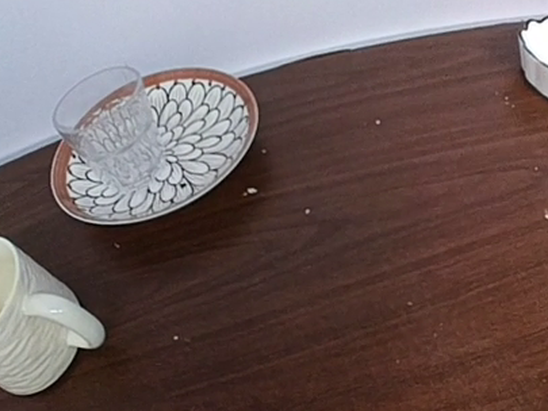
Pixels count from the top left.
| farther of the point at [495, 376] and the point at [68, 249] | The point at [68, 249] |
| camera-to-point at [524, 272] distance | 0.301 m |
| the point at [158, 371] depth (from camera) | 0.305 m |
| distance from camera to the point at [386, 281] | 0.318 m |
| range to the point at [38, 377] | 0.292 m |
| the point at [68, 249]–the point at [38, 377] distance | 0.133 m |
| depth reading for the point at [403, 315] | 0.299 m |
